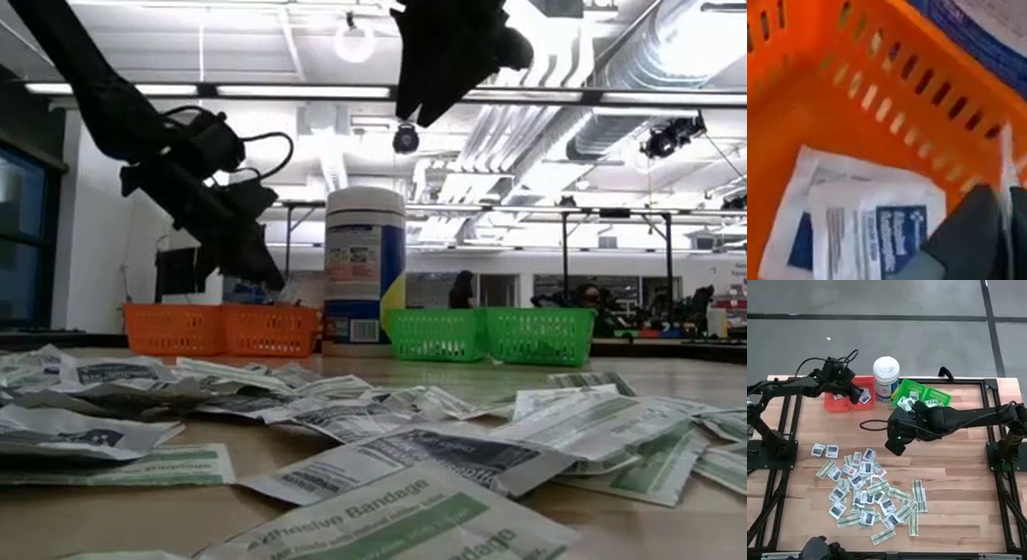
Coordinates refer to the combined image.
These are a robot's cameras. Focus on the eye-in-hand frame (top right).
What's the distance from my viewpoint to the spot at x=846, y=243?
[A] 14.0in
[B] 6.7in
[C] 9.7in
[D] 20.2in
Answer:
B
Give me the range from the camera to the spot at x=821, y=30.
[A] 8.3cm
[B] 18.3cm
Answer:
B
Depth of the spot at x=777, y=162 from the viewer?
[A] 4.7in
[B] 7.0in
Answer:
B
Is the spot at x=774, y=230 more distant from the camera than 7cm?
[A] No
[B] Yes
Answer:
B
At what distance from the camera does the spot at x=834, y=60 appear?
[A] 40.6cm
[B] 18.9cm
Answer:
B
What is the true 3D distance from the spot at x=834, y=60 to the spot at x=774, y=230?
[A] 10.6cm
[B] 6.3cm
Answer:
B
